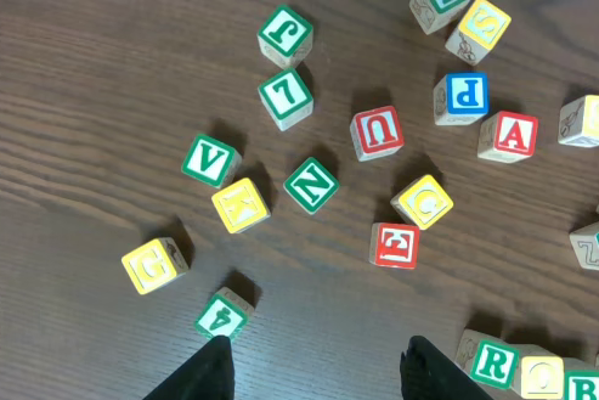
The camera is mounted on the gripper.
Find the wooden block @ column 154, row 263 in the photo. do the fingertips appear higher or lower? lower
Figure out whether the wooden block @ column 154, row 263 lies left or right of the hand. left
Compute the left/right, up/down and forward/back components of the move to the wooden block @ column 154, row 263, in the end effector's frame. left: 11.1 centimetres, then down: 7.6 centimetres, then forward: 16.2 centimetres
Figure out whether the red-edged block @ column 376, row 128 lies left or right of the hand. right
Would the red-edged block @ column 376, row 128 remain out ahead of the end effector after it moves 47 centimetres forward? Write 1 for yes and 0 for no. 0
